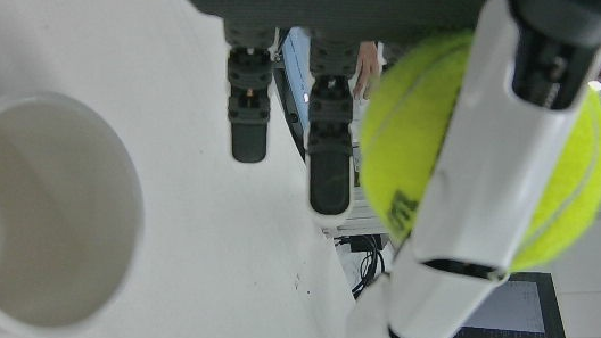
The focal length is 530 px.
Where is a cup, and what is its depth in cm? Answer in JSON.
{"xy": [48, 213], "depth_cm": 25.9}
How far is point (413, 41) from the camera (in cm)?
11.1
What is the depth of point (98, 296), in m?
0.225
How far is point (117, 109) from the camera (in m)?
0.367
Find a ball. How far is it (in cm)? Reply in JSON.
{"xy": [570, 171], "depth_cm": 10.5}
